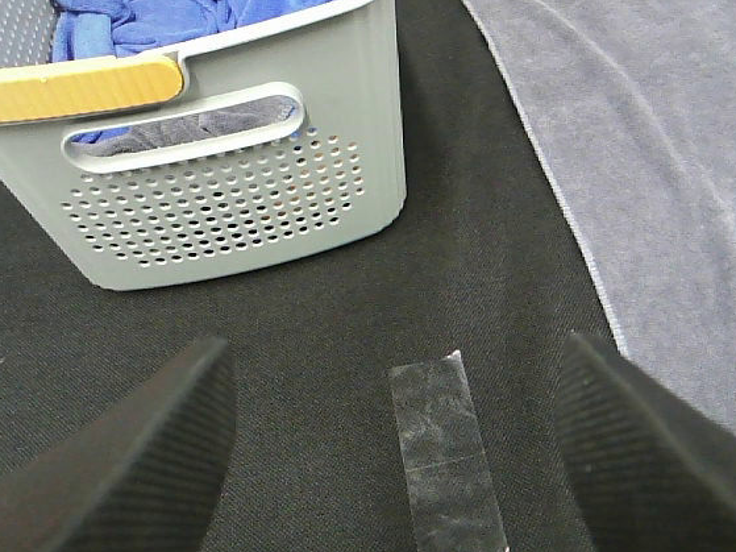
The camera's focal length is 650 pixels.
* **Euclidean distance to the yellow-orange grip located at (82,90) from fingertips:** 23.9 centimetres.
